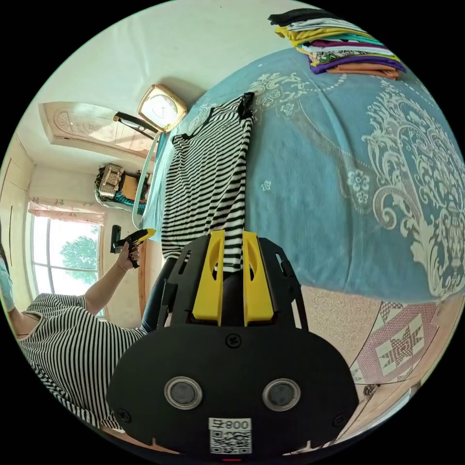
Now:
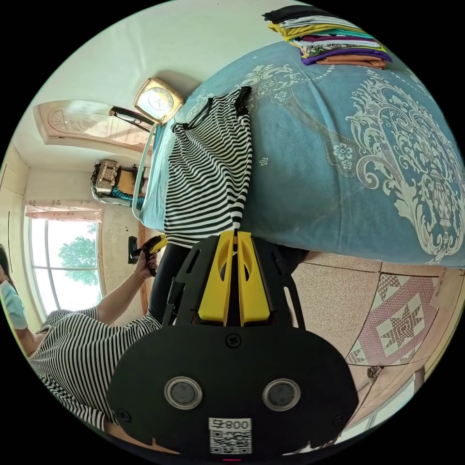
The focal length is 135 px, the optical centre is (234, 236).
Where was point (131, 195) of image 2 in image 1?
[133, 201]
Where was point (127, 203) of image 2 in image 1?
[129, 209]
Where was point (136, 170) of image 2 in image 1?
[139, 176]
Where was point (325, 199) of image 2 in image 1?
[334, 239]
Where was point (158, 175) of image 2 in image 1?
[159, 185]
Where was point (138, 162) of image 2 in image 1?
[141, 169]
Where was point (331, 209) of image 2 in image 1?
[339, 252]
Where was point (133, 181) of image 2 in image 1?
[136, 187]
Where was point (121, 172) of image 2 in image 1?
[125, 177]
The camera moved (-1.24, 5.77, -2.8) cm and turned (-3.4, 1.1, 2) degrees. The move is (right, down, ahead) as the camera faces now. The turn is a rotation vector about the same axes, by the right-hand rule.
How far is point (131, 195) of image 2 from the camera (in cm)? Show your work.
In image 1: (133, 201)
Lens distortion: too large to triangulate
Depth by eye ≈ 209.5 cm
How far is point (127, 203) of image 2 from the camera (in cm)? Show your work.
In image 1: (129, 209)
Lens distortion: too large to triangulate
Depth by eye ≈ 215.3 cm
